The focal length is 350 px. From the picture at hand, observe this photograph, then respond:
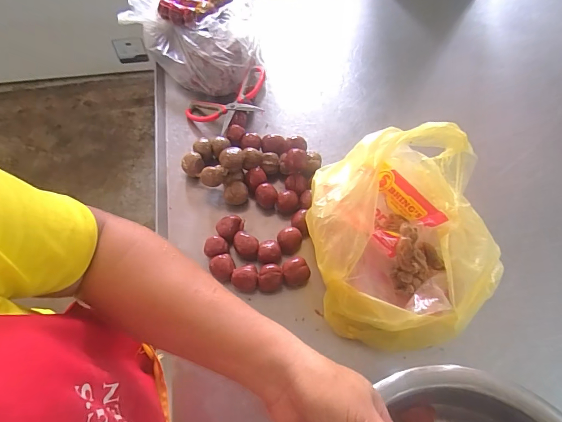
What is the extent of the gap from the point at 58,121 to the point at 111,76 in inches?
12.47

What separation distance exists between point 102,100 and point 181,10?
121.4 cm

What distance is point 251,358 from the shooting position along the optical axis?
0.276 m

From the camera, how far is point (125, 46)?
153.6 cm

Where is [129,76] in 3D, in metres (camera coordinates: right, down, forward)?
(-0.718, -0.639, 1.656)

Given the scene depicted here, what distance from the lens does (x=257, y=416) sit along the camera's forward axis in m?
0.410

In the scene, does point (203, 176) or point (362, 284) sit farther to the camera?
point (203, 176)

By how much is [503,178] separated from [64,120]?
1686 millimetres

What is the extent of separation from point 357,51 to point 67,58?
5.168 ft

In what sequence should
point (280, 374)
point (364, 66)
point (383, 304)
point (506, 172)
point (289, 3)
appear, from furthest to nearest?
1. point (289, 3)
2. point (364, 66)
3. point (506, 172)
4. point (383, 304)
5. point (280, 374)

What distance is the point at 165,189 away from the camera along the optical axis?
21.64 inches

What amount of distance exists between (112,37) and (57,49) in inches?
13.68

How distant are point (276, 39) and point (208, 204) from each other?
0.515m

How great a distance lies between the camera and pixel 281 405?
10.61 inches

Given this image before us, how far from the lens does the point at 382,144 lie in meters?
0.423

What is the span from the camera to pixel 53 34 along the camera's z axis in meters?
1.584

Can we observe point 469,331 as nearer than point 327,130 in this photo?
Yes

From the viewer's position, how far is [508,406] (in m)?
0.333

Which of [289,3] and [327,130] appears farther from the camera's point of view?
[289,3]

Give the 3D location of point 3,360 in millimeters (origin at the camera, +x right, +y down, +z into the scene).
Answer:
(-146, 79, 184)

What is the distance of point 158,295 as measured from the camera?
0.952ft

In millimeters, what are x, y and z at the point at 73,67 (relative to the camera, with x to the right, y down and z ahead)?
(-1012, -701, 1707)

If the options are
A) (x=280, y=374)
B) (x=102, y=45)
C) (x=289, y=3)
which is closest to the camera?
(x=280, y=374)
